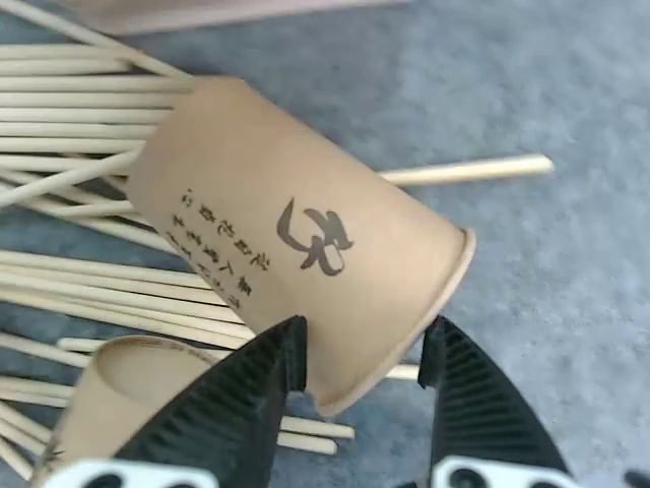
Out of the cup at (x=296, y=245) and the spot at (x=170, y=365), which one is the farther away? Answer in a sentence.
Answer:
I think the spot at (x=170, y=365).
